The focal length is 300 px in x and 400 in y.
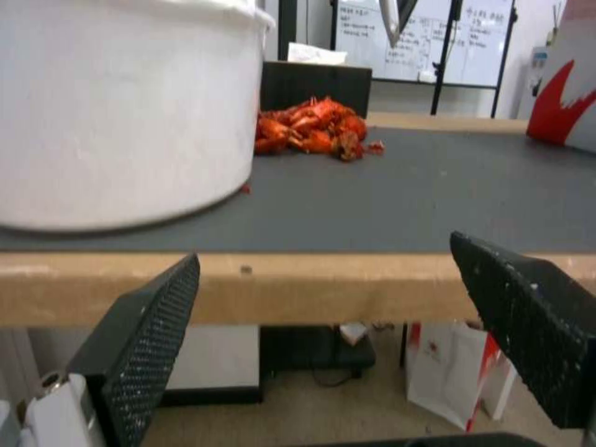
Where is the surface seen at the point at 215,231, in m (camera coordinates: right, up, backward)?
(-0.048, -0.004, -0.175)

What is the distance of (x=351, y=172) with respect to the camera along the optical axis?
289mm

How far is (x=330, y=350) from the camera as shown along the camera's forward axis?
3.801 feet

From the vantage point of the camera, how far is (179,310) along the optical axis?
0.097 meters

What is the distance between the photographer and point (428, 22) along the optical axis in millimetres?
2350

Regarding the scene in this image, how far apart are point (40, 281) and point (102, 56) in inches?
3.20

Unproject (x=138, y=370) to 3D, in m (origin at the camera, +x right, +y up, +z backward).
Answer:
(-0.039, -0.027, -0.073)

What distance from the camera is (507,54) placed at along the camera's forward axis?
2586mm

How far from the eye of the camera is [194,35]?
147 mm

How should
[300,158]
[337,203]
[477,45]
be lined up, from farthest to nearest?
[477,45], [300,158], [337,203]

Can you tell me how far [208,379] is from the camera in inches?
39.64

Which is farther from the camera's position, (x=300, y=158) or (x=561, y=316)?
(x=300, y=158)

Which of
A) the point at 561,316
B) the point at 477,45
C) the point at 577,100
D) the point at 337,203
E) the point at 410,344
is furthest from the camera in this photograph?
the point at 477,45

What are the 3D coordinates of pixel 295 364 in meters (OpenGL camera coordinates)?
(-0.009, -0.391, -1.115)

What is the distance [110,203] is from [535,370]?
17.9cm

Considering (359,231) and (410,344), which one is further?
(410,344)

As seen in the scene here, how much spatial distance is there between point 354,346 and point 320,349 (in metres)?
0.134

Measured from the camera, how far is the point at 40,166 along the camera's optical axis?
0.139 m

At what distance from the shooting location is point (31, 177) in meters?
0.141

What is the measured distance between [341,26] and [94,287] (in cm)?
250.2

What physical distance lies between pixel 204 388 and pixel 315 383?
1.307 ft

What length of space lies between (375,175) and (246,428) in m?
0.919

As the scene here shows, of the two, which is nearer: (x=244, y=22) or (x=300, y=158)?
(x=244, y=22)
